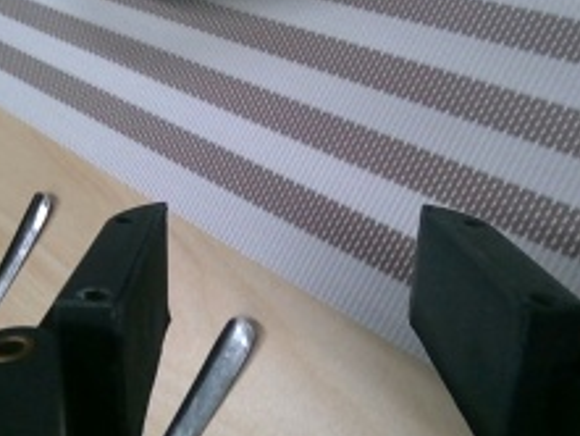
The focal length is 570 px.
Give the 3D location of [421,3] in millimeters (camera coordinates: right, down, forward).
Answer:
(38, -62, 168)

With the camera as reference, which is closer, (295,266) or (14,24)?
(295,266)

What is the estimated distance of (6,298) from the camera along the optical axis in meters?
0.199

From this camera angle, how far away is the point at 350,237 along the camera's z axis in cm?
15.7

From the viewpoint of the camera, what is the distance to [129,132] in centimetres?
19.7

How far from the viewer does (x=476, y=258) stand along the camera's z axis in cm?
8.4

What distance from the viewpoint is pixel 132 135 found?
0.646 feet

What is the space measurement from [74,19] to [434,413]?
0.198 metres

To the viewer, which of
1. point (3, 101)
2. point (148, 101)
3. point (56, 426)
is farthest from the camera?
point (3, 101)

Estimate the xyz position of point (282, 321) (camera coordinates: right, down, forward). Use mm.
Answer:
(-3, 28, 157)

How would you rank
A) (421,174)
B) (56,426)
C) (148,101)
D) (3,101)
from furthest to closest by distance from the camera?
(3,101) → (148,101) → (421,174) → (56,426)

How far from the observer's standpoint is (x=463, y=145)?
152mm

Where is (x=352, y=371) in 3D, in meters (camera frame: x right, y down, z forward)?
(0.015, 0.039, 0.147)

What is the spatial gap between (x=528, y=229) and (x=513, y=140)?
0.076ft

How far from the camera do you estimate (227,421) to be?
15.5 cm

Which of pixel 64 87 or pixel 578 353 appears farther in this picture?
pixel 64 87

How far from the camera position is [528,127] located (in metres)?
0.147

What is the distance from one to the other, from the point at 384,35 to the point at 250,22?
47mm

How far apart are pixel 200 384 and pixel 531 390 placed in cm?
10.5

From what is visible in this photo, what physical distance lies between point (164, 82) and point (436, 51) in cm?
9.2

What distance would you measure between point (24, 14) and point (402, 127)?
182mm

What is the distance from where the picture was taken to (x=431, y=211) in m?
0.101

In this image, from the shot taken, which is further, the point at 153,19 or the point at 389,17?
the point at 153,19
